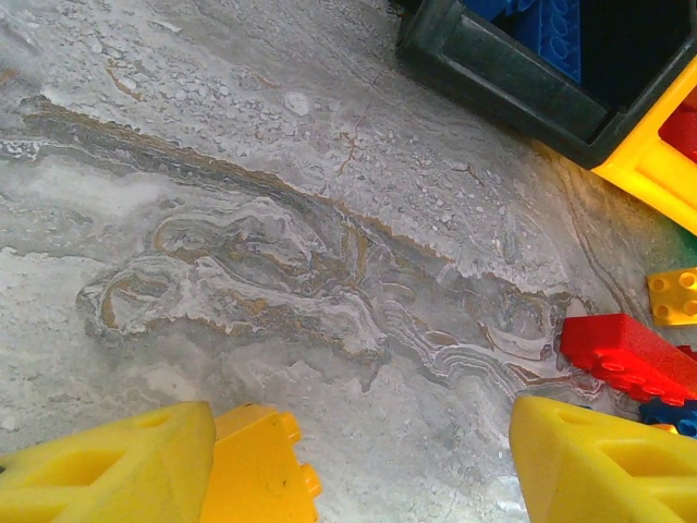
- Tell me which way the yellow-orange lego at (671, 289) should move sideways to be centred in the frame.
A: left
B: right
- A: left
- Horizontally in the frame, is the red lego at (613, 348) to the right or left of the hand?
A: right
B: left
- A: right
